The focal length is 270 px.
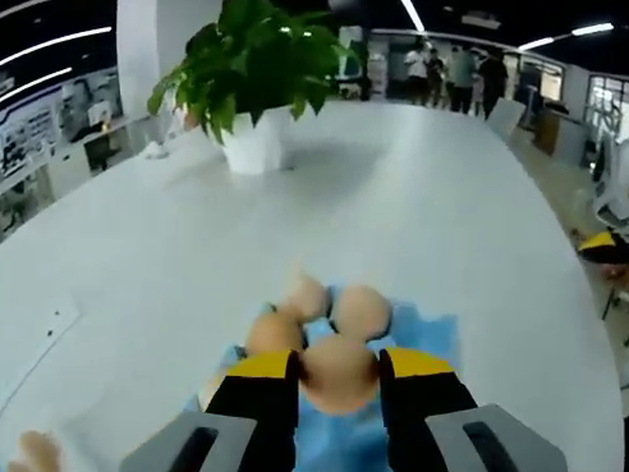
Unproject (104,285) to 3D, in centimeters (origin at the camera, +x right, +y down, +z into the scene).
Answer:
(-32.8, 8.1, 32.3)

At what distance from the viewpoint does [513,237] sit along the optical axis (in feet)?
1.080

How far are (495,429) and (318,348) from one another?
0.252ft

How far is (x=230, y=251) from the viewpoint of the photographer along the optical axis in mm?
371

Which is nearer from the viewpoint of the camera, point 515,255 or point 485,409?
point 485,409

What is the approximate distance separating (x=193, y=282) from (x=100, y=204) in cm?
55.1

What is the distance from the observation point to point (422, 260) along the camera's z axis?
1.044ft

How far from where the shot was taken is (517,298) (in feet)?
0.800

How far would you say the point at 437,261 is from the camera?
1.024ft

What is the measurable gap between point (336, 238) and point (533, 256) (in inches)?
11.40

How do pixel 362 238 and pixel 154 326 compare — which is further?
pixel 362 238

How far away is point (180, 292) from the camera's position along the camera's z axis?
12.15 inches

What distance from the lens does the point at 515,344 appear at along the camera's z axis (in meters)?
0.198

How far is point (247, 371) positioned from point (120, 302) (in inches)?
12.48

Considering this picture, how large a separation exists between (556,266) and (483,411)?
358 millimetres

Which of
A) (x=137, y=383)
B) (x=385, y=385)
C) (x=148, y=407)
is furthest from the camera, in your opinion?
(x=137, y=383)

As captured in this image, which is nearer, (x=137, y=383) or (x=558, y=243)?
(x=137, y=383)

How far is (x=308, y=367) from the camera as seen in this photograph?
0.338 ft

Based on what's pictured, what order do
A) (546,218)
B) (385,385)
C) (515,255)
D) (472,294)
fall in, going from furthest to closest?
(546,218)
(515,255)
(472,294)
(385,385)

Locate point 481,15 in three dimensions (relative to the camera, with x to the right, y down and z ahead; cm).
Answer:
(340.5, -458.6, 341.1)

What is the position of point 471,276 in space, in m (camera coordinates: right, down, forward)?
(0.186, 0.051, 0.284)

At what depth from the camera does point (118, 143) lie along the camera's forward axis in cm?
193.0

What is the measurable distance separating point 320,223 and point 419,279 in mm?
177
